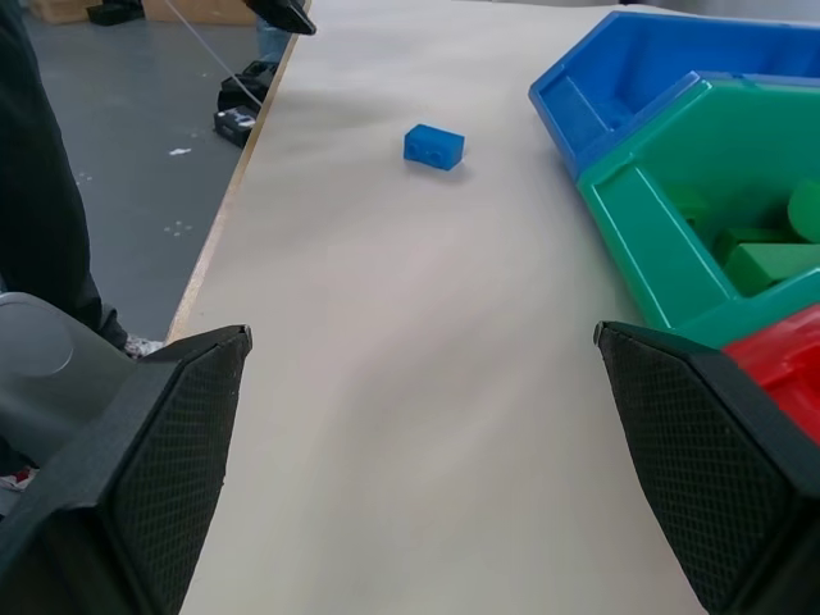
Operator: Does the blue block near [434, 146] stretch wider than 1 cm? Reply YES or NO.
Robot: YES
